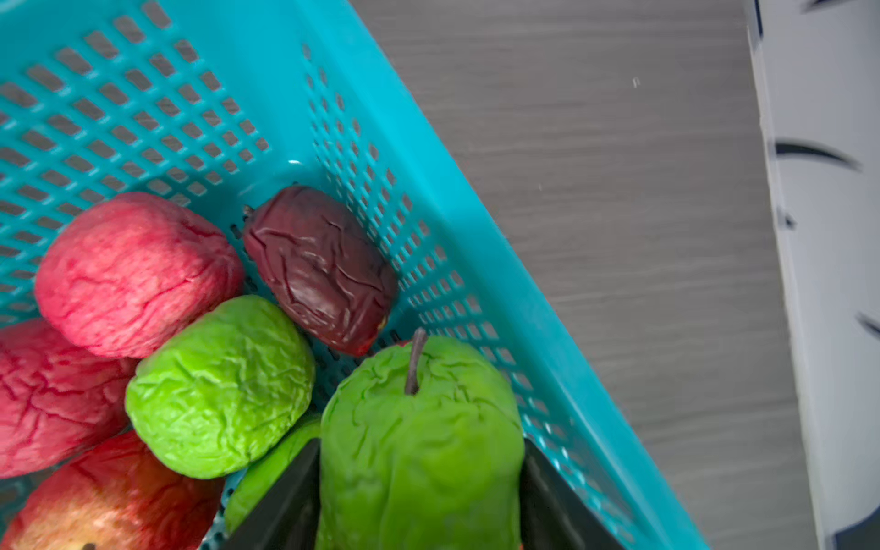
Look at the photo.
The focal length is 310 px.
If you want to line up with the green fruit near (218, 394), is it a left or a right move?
Left.

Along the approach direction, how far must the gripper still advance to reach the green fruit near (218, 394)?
~2.6 centimeters.

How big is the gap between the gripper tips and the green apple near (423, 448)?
~2.7 centimeters.

